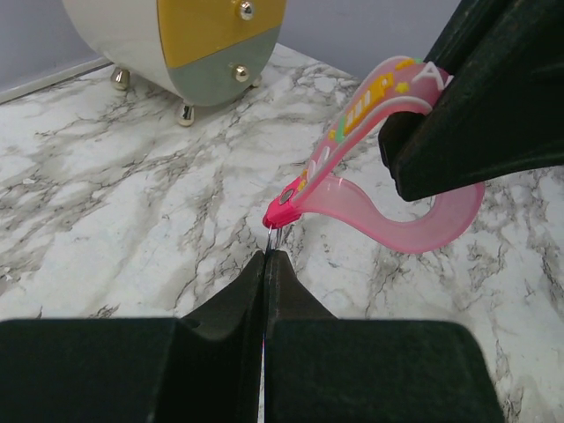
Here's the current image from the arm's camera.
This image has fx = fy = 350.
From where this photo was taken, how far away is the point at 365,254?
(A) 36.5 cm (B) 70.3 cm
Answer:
A
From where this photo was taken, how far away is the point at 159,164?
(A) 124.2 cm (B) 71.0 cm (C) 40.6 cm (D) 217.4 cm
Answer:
C
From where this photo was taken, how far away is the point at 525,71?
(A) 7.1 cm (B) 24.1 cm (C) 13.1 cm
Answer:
A
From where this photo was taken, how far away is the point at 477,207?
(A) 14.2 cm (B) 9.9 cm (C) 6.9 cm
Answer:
B
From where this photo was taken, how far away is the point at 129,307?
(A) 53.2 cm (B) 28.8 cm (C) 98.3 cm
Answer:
B
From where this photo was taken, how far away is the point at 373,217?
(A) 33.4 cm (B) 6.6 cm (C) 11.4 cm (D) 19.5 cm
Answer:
C
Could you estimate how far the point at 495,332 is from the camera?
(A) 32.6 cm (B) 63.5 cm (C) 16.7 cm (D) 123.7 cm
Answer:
A
